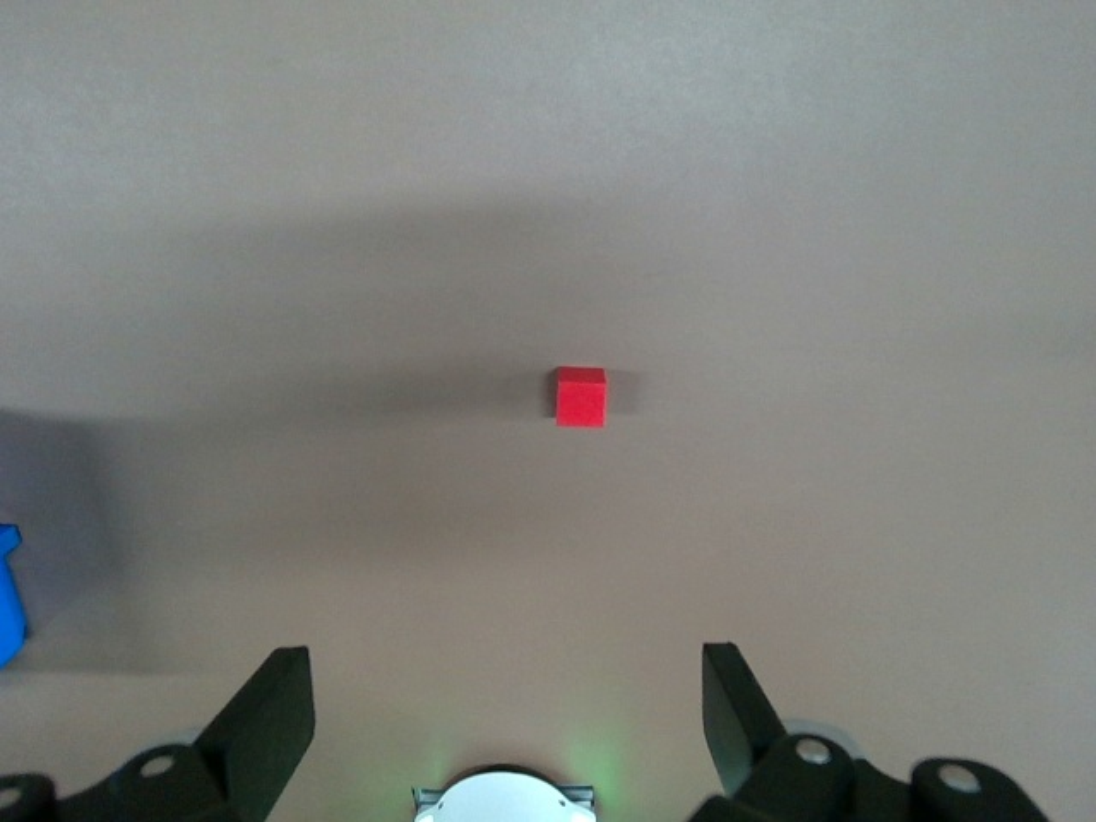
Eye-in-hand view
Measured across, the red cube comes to 3.6 cm.
